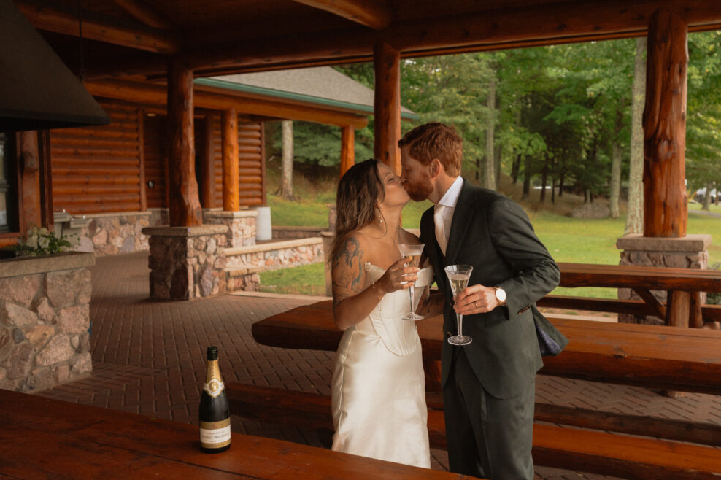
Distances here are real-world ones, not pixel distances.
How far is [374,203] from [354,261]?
0.93ft

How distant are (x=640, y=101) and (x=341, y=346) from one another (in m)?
19.8

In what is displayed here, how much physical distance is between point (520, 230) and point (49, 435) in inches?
69.8

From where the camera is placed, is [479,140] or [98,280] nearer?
[98,280]

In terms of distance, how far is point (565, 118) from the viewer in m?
26.9

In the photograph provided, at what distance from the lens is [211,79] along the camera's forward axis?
11.0 meters

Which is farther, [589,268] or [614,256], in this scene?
[614,256]

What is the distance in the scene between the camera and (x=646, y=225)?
6322 mm

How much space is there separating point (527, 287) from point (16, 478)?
1734 mm

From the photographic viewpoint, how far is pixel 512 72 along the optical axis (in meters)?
28.6

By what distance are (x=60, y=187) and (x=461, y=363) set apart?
13.8m

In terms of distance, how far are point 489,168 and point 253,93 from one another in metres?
17.2

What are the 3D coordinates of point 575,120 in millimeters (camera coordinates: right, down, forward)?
(9981, -5575, 28909)

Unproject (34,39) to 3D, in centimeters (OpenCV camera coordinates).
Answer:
(-265, -163, 504)

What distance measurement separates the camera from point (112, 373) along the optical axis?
5.79 m

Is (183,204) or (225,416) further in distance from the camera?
(183,204)

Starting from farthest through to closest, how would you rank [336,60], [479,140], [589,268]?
[479,140], [336,60], [589,268]

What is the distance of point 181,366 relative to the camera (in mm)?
5969

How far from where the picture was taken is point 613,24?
635 cm

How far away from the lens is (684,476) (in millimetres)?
2812

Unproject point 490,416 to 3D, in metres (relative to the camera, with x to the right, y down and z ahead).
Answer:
(0.50, 0.68, 2.39)

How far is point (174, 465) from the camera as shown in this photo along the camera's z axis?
5.77ft

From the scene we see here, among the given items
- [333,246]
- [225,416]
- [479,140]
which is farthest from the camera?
[479,140]
